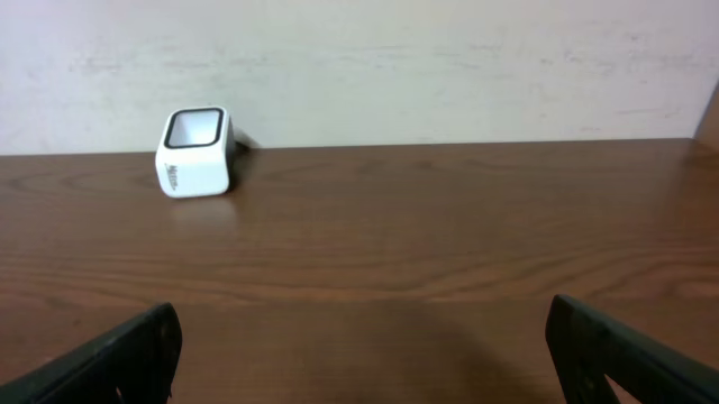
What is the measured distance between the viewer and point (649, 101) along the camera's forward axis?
1.789ft

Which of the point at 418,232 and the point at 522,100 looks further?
the point at 522,100

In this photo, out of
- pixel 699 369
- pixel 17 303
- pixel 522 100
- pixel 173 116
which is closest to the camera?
pixel 699 369

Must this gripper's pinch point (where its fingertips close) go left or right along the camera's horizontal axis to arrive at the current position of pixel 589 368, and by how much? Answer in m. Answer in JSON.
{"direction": "right", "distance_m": 0.052}

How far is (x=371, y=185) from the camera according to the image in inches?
18.94

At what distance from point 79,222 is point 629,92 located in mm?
769

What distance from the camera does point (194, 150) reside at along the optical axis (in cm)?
44.7

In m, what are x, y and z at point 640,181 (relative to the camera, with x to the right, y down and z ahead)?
(0.365, -0.025, 0.464)

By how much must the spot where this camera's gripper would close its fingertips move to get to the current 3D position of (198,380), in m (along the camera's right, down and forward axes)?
(-0.111, 0.092, 0.159)

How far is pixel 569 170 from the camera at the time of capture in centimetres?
49.7

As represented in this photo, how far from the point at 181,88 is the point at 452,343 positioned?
51.4 cm

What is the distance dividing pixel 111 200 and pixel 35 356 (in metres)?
0.242

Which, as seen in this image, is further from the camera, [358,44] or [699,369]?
[358,44]

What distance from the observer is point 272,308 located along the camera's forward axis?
12.15 inches

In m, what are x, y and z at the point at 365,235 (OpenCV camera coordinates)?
(0.010, 0.037, 0.390)

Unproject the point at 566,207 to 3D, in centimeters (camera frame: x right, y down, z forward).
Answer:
(24.4, 0.8, 42.0)

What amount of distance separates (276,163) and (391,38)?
9.56 inches

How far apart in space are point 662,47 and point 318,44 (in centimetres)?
48.3

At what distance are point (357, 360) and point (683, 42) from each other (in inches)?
24.21

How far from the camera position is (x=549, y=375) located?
24.6 centimetres

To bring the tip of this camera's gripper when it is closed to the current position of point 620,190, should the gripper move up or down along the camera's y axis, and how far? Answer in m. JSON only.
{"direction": "up", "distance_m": 0.047}

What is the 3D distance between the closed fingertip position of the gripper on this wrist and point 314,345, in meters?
0.198

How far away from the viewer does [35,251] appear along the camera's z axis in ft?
1.263

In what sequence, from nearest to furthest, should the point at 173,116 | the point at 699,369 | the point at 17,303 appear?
the point at 699,369, the point at 17,303, the point at 173,116

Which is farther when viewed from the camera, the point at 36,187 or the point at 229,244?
the point at 36,187

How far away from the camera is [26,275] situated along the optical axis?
1.163 ft

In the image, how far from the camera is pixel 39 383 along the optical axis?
2.41 inches
